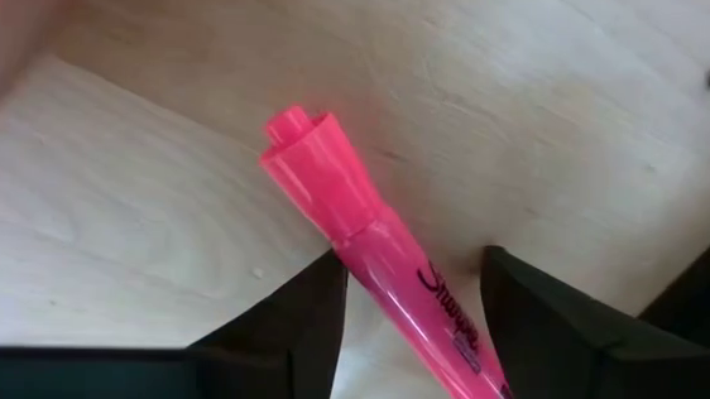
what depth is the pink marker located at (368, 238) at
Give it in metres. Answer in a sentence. The depth of the pink marker located at (368, 238) is 0.092m.
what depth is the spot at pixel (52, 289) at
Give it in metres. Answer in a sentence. The depth of the spot at pixel (52, 289) is 0.114m.
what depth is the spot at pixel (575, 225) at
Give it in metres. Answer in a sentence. The depth of the spot at pixel (575, 225) is 0.105m.
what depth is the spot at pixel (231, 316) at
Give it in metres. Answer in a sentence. The depth of the spot at pixel (231, 316) is 0.120m.
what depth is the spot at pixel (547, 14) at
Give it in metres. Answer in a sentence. The depth of the spot at pixel (547, 14) is 0.083m.
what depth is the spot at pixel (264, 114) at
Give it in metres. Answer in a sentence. The depth of the spot at pixel (264, 114) is 0.092m.
